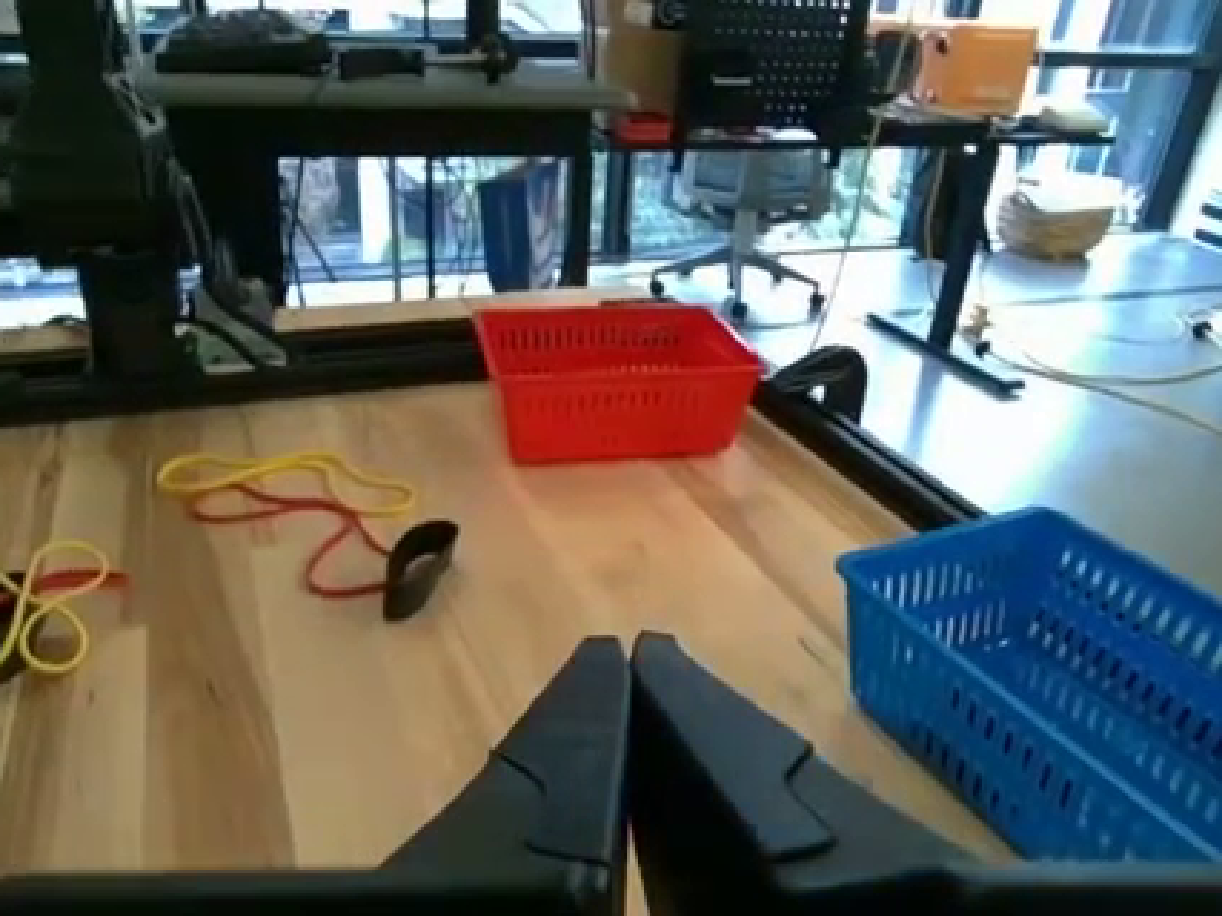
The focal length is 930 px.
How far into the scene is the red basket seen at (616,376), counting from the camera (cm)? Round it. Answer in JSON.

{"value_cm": 49}

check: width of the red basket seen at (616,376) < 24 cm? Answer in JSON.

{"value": true}

